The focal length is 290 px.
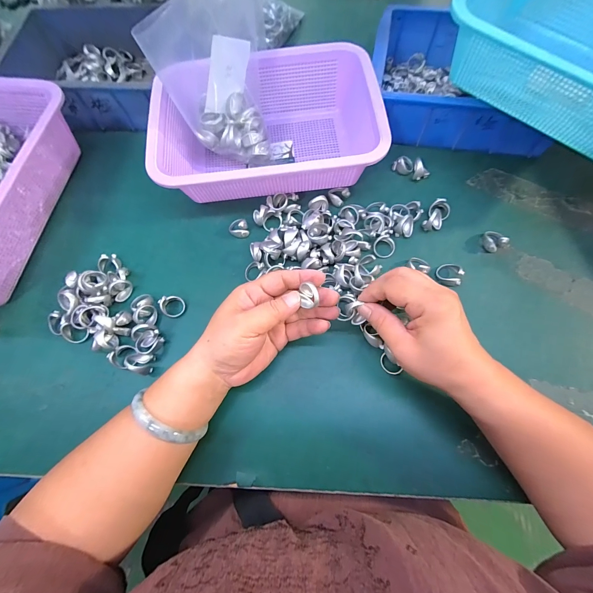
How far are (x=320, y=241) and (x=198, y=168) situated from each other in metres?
0.206

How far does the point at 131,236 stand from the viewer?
0.370m

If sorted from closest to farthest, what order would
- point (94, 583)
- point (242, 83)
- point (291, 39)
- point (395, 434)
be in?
1. point (94, 583)
2. point (395, 434)
3. point (242, 83)
4. point (291, 39)

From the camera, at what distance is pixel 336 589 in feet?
0.556

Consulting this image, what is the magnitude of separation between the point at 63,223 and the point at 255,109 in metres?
0.295

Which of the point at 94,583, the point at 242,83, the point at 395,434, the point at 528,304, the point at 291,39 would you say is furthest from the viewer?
the point at 291,39

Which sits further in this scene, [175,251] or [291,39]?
[291,39]

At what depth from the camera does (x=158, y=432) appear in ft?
0.732

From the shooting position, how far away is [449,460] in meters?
0.267

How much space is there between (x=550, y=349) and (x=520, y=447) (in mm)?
142

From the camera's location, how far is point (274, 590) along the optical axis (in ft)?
0.553

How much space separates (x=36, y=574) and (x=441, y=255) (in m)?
0.437

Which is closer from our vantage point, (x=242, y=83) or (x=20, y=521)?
(x=20, y=521)

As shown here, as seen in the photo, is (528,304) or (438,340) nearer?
(438,340)

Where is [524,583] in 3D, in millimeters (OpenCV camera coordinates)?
(142, 179, 178)

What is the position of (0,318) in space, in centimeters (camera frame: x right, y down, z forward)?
(-34.4, 2.5, 33.3)

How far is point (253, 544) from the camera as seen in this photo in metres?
0.196

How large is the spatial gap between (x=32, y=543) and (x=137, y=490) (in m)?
0.063

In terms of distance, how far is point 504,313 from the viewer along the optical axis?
31.0 cm

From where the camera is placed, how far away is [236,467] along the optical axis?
271mm

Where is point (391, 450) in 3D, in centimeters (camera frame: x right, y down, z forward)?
(9.0, 14.5, 26.9)

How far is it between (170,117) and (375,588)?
0.480 metres

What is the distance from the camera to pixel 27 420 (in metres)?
0.291
